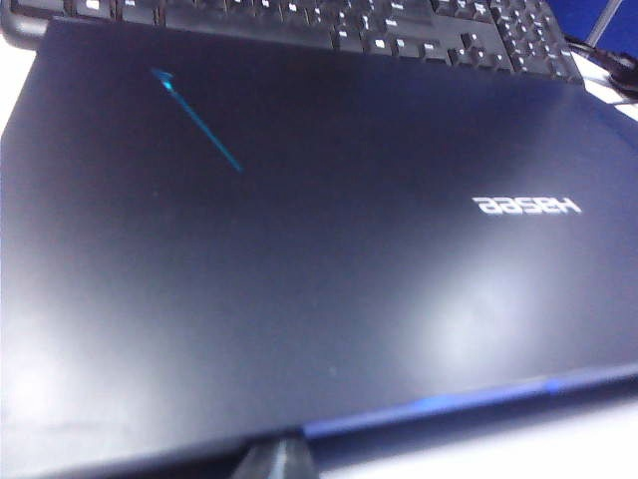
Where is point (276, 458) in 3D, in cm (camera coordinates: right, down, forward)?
(-0.9, 4.0, 8.4)

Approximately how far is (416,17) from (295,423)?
0.345m

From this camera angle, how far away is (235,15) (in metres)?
0.294

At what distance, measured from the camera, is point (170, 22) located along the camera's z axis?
0.275 metres

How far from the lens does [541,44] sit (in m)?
0.403

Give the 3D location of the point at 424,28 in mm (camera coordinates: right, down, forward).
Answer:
(75, -165, 354)

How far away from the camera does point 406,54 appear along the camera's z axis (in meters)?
0.334

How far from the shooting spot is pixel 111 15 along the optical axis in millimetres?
264

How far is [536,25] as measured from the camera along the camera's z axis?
0.413 metres

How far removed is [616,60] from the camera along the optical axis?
17.77 inches

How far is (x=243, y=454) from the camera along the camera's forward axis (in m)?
0.094

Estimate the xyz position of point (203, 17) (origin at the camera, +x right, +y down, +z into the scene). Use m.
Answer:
(-0.077, -0.140, 0.285)

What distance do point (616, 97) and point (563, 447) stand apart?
443 mm

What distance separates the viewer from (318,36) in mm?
311
